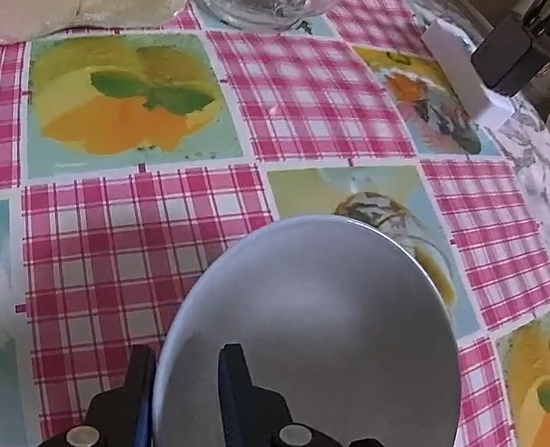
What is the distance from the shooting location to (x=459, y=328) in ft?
0.750

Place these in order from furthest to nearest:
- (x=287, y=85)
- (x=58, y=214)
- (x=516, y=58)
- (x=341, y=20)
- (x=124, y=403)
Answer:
(x=341, y=20) → (x=516, y=58) → (x=287, y=85) → (x=58, y=214) → (x=124, y=403)

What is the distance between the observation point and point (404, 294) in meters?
0.156

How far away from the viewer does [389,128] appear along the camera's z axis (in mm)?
286

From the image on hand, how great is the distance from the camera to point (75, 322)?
0.157 meters

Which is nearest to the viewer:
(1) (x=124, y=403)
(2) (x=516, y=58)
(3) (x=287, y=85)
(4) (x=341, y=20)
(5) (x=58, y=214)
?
(1) (x=124, y=403)

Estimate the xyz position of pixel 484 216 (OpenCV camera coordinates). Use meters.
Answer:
(0.159, -0.007, 0.286)

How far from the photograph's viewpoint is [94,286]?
0.167 m

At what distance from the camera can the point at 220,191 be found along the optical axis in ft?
0.699

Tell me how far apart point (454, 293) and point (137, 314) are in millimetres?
185

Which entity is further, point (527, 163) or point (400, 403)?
point (527, 163)

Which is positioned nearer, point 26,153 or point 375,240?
point 375,240

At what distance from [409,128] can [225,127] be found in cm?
14.5

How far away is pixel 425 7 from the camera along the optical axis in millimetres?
453

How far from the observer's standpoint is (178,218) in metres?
0.198

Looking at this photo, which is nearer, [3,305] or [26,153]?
[3,305]

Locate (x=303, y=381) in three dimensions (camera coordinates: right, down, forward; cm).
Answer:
(1.3, 6.2, 15.8)

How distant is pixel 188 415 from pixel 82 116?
0.165 m

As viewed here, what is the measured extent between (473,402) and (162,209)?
0.673ft

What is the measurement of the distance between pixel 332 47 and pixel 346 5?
0.304 ft

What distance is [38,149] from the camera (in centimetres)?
18.7

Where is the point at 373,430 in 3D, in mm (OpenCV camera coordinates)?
(43, 80, 150)

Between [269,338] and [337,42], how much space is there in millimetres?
267
